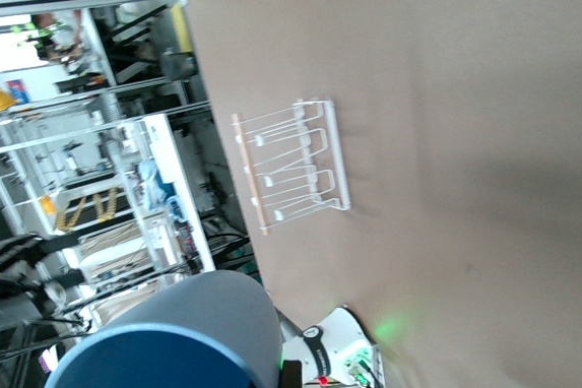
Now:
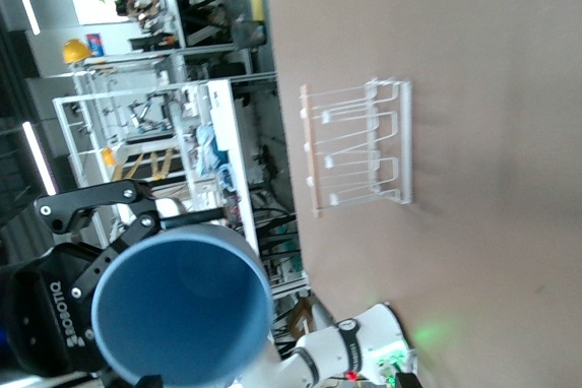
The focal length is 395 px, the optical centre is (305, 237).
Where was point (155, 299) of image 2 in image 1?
moved
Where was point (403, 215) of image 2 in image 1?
[346, 221]
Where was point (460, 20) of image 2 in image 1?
[364, 42]
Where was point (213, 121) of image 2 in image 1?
[154, 155]
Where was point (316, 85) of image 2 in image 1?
[248, 111]
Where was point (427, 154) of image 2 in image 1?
[356, 163]
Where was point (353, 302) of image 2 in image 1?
[315, 310]
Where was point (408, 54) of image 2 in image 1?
[326, 75]
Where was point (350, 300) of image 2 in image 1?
[312, 308]
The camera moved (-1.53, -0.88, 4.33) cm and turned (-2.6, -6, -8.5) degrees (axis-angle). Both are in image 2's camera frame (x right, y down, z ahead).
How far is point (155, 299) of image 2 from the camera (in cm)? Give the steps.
Match in image 1: it moved, so can't triangulate
Depth by eye ≈ 22.1 cm
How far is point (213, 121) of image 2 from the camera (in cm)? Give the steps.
Match in image 1: (154, 155)
Lens distortion: small
Without the rotation = (154, 155) rotated by (2.6, 6, 8.5) degrees = (213, 121)
Disparity in x = 213 - 213 = 0 px, too small to triangulate
Depth by eye ≈ 273.7 cm
